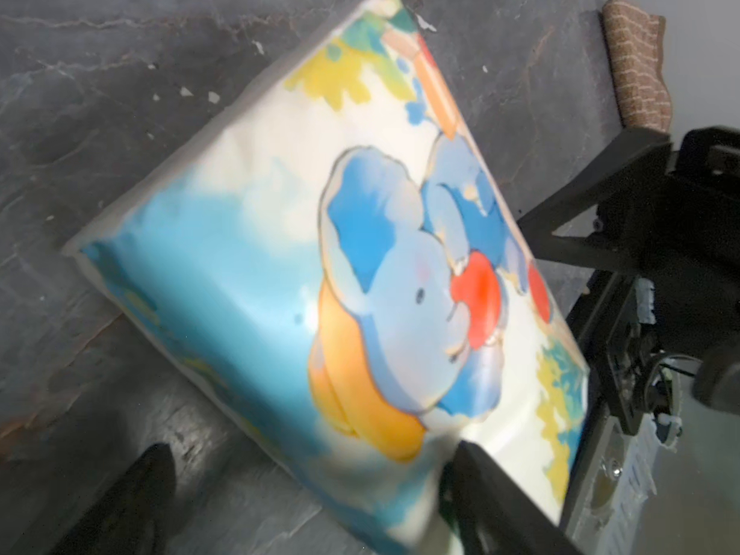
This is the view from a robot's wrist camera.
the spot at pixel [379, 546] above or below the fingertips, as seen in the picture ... below
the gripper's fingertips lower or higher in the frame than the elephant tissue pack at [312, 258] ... lower
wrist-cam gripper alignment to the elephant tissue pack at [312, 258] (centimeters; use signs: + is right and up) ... [0.0, 5.1]
